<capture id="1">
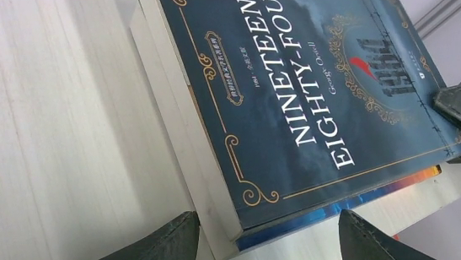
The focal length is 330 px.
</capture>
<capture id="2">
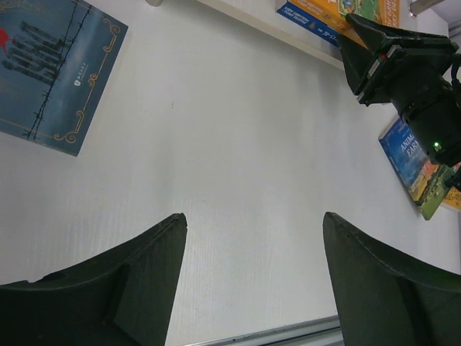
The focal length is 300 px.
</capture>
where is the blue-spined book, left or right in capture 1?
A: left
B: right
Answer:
B: right
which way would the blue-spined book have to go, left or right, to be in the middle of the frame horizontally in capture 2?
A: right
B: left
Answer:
A: right
